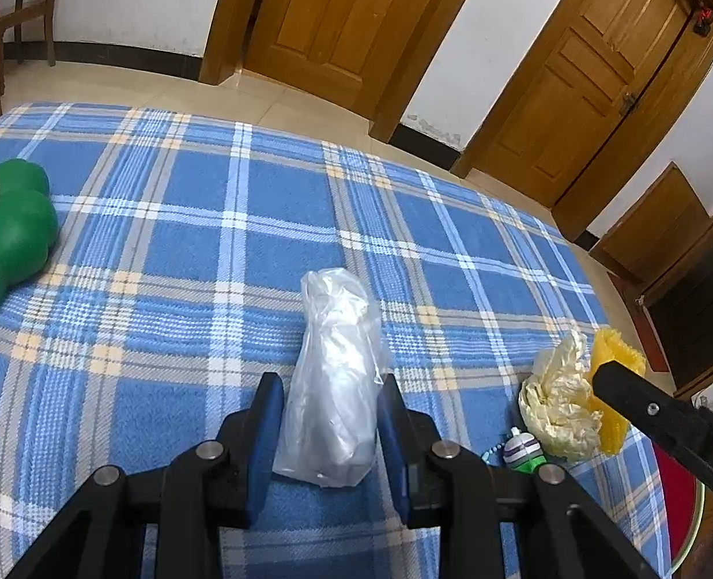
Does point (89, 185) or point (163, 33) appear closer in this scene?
point (89, 185)

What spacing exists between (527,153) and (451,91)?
710 mm

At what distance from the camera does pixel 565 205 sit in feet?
6.488

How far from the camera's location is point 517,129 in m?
1.695

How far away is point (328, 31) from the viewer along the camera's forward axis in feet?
4.685

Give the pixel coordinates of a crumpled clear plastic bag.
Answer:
(334, 378)

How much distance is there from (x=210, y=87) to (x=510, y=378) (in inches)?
68.55

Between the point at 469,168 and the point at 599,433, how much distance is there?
177.8cm

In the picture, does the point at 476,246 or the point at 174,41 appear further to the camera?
the point at 174,41

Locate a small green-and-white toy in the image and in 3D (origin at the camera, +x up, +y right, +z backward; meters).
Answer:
(524,453), at (-0.075, 0.079, -0.137)

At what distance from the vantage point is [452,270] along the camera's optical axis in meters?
0.225

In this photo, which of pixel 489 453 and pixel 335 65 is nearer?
pixel 489 453

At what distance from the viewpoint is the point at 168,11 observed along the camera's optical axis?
42.76 inches

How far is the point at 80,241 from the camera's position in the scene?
0.426 feet

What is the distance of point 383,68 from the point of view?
1.516 meters

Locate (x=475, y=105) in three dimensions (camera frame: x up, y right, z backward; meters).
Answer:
(0.855, 0.570, -1.432)

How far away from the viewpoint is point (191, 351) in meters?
0.126

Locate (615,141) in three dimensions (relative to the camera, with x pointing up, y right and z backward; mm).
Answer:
(895, 1600, -1591)

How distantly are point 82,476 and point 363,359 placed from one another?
0.107 metres
